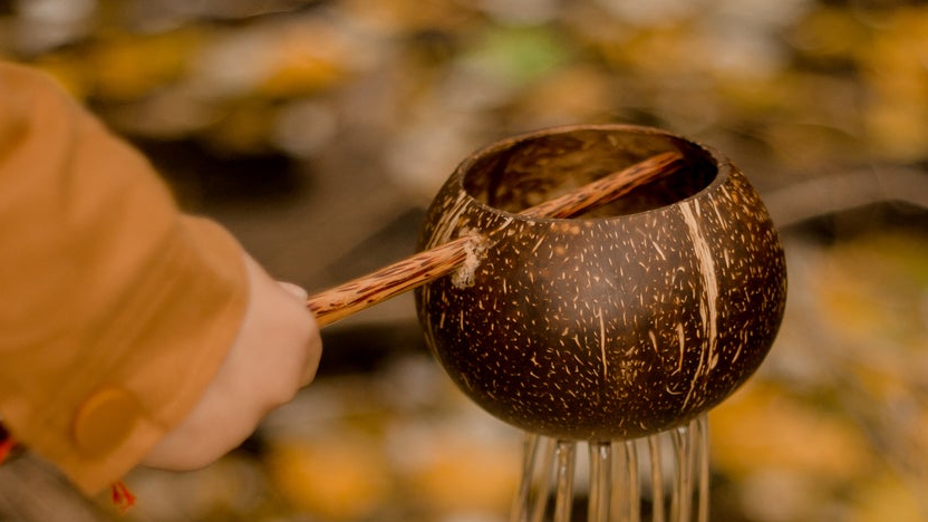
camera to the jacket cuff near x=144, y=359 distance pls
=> 0.780 m from the camera.
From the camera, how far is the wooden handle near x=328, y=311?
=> Maybe 0.826 m.
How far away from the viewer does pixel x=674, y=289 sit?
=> It's 0.812 m away.
